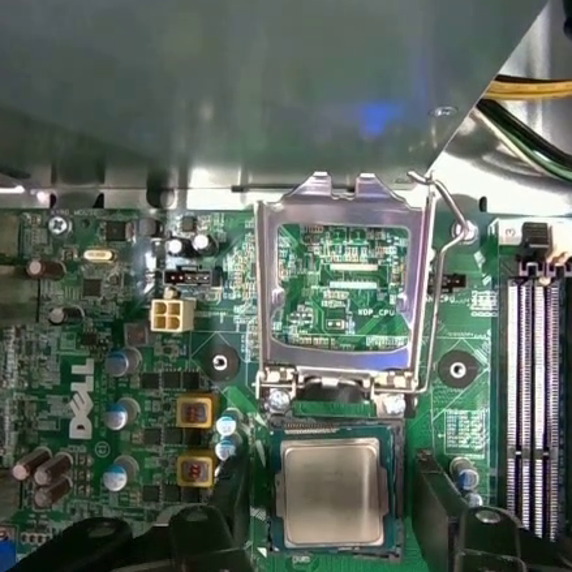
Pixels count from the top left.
The width across the square metal-framed socket at (x=289, y=366) works out to 0.05m.
